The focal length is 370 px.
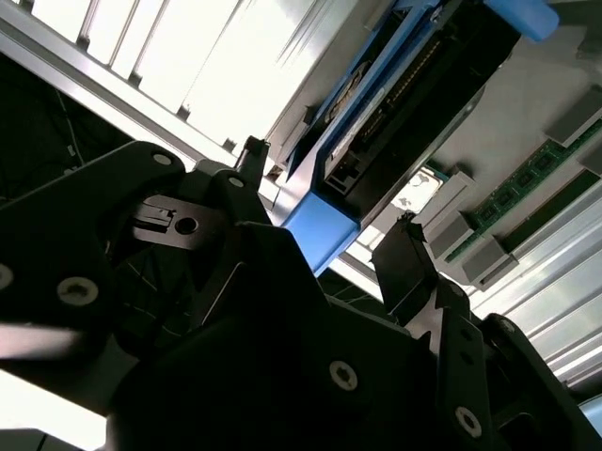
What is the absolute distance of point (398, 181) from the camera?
0.395ft

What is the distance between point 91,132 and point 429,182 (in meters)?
1.153

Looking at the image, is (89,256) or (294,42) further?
(294,42)

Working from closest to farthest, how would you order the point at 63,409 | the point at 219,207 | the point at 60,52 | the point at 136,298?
the point at 63,409 → the point at 219,207 → the point at 60,52 → the point at 136,298

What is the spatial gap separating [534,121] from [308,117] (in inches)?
5.93

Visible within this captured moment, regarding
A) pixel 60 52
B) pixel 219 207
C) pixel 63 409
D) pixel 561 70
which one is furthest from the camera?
pixel 60 52

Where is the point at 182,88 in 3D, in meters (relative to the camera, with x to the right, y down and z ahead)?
(-0.083, -0.095, 0.262)

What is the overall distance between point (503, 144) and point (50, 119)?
1.267 meters

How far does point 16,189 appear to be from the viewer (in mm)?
1234

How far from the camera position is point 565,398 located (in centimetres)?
9.4

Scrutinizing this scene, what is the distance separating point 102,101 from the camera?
269 millimetres

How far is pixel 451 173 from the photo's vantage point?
0.261 metres

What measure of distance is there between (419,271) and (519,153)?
0.603 ft

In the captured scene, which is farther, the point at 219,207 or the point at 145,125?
the point at 145,125

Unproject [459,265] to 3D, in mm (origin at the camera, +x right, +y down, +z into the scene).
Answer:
(130, 34, 301)

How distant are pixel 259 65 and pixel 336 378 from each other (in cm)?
23.1

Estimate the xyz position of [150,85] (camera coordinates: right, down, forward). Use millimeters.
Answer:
(-105, -98, 262)

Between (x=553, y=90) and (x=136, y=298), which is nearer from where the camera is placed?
(x=553, y=90)

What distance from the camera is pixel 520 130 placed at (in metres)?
0.249

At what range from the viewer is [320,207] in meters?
0.122

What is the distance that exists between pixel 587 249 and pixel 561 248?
20mm

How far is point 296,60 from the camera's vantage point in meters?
0.246

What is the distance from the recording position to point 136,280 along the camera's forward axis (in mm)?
1370
